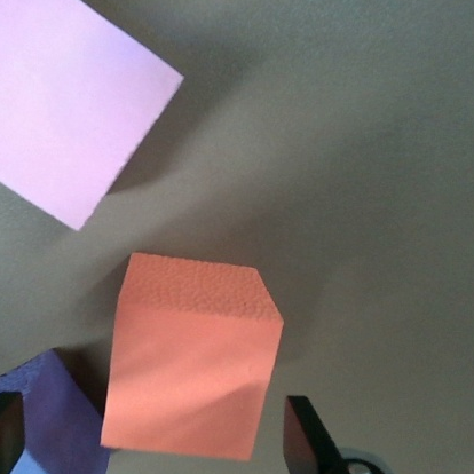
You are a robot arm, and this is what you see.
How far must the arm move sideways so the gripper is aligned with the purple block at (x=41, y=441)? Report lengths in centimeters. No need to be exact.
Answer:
5 cm left, roughly.
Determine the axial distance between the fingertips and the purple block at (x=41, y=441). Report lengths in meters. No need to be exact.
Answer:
The purple block at (x=41, y=441) is 0.02 m ahead.
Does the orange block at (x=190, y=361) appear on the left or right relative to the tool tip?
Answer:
It's right for the orange block at (x=190, y=361).
